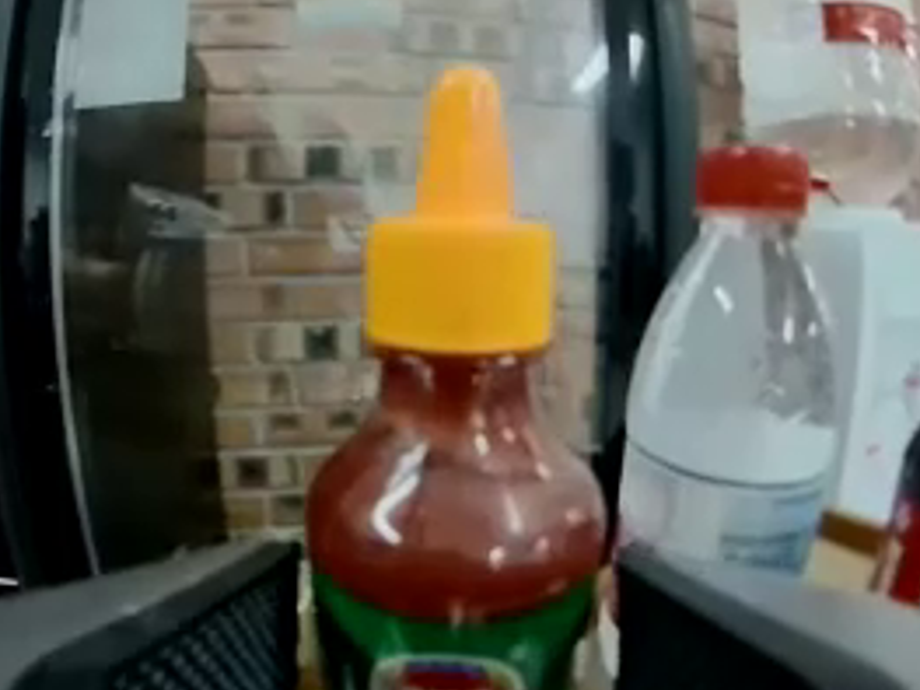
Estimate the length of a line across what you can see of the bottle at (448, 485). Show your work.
Physical size ≈ 4.7 cm
Edge pixels: (307, 498), (590, 472)
Size in pixels = √((590 − 307)² + (498 − 472)²) = 284 px
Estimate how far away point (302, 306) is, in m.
0.278
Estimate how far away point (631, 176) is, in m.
0.262
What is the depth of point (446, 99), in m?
0.089
